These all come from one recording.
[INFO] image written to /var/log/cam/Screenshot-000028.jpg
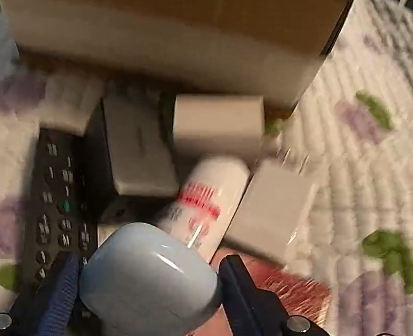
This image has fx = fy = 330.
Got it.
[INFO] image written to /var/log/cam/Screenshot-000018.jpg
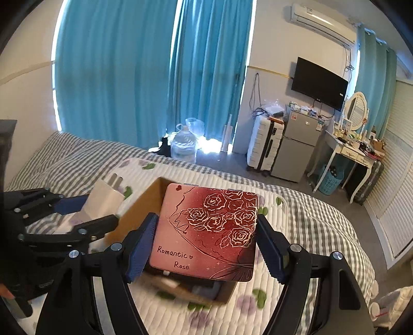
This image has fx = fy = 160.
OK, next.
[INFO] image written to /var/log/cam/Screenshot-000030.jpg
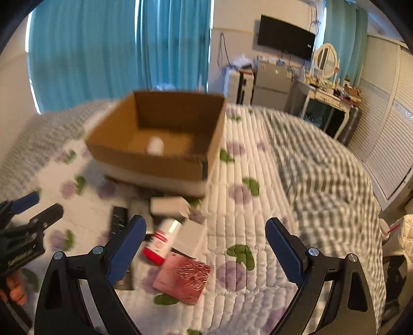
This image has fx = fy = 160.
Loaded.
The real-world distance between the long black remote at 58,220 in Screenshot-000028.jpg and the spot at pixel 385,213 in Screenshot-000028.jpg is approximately 8 inches.
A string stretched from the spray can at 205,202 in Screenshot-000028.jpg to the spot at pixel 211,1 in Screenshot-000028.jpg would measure 4 inches.
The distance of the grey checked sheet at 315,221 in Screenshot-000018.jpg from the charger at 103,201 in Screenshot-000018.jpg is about 19 inches.
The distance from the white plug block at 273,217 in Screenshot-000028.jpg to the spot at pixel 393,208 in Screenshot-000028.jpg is 3 inches.
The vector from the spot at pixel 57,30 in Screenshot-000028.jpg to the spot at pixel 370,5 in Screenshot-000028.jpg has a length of 17 inches.
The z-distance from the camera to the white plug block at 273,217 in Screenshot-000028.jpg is 7 inches.
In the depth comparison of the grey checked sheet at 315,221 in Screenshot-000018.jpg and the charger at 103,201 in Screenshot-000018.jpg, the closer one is the charger.
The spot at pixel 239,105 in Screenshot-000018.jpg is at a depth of 73 inches.
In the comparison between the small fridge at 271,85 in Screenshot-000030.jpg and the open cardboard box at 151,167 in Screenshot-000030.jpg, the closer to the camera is the open cardboard box.
